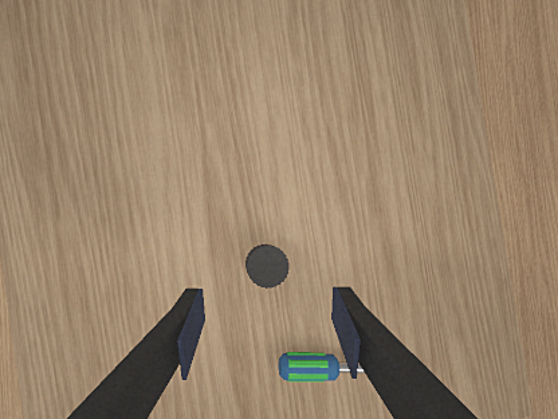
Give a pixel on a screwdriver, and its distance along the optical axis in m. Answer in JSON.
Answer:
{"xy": [311, 367], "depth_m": 0.216}

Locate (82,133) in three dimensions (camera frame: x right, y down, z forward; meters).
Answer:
(-0.145, -0.055, 0.217)

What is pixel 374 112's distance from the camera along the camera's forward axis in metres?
0.257

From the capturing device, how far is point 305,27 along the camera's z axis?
0.251 meters

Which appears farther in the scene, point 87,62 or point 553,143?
point 553,143

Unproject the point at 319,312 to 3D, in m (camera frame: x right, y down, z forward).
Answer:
(0.032, 0.081, 0.238)

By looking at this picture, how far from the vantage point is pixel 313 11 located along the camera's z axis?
0.253 meters

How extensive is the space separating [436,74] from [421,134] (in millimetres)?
54

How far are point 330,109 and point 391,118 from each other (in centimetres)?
5.2

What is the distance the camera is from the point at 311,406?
232 mm

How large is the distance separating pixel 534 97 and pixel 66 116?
38.8 centimetres

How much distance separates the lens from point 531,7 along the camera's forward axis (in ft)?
0.949

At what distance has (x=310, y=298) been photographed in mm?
238

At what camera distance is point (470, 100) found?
27.2 centimetres

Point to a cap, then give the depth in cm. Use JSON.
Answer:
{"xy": [267, 266], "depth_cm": 21.2}

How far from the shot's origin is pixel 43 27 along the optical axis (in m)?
0.217

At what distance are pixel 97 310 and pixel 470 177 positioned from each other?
316 millimetres
